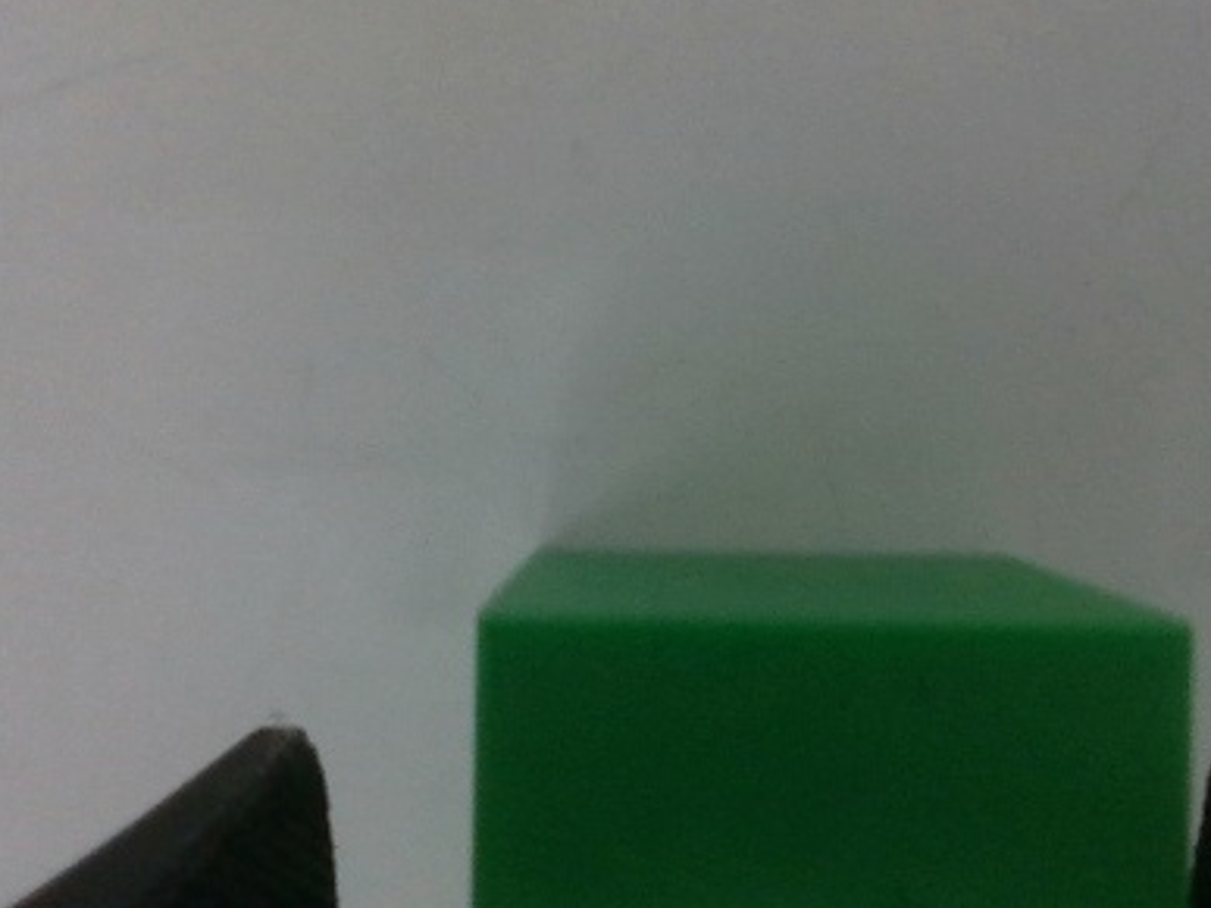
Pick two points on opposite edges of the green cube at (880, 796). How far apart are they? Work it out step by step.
True span ≈ 5.3 cm
Edges: (478, 791), (1188, 801)
Span in pixels = √((1188 − 478)² + (801 − 791)²) = 710 px
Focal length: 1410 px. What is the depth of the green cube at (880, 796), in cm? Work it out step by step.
Distance from the camera = focal length × true span ÷ span in pixels = 1410 × 5.3 ÷ 710 = 10.5 cm
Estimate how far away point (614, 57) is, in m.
0.14
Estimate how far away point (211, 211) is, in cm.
14.2
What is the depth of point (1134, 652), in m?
0.11
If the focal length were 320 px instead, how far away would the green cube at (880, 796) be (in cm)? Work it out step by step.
Distance from the camera = focal length × true span ÷ span in pixels = 320 × 5.3 ÷ 710 = 2.4 cm
